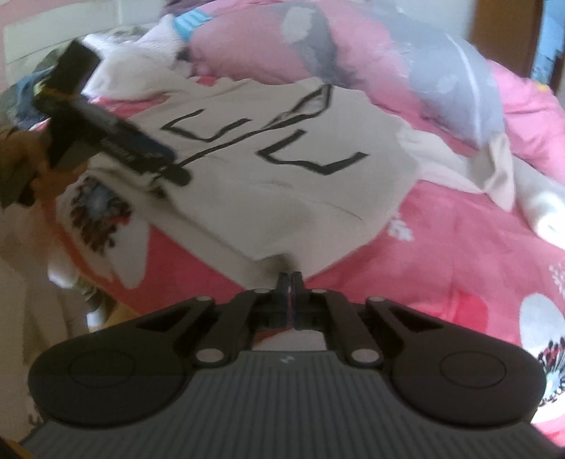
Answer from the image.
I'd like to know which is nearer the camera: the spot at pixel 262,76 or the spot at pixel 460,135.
The spot at pixel 460,135.
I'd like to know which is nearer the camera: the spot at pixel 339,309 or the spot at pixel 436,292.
The spot at pixel 339,309.
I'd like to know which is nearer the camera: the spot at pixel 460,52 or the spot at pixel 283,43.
The spot at pixel 460,52.
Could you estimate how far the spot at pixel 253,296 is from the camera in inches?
3.6 in.
